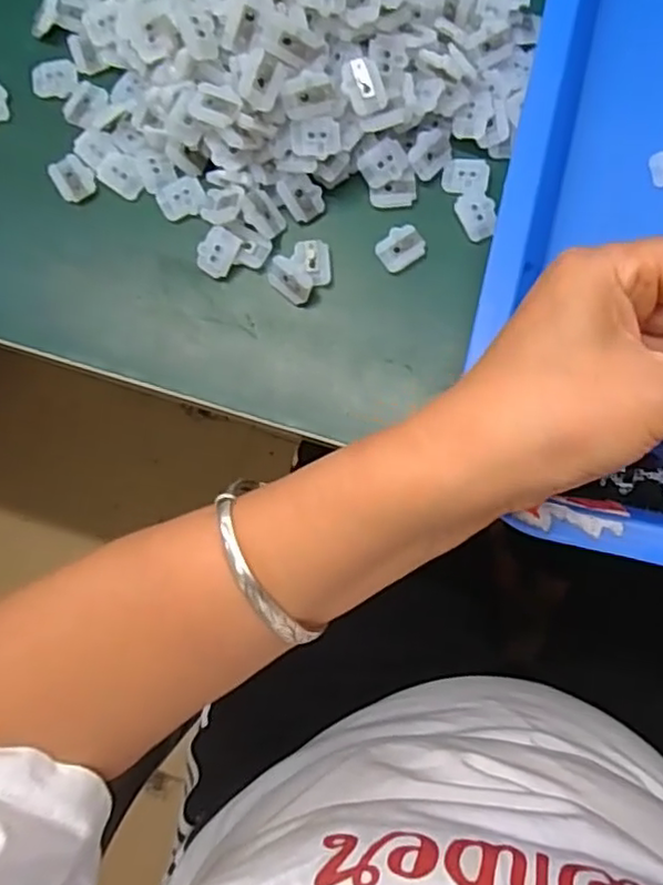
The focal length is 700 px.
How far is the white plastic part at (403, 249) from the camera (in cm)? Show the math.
Endpoints: (380, 262), (419, 233)
Actual size ≈ 2.2 cm
Size in the image = √((419 − 380)² + (262 − 233)²) = 49 px
Depth = focal length × actual size / size in the image = 700 × 2.2 / 49 = 31.4 cm
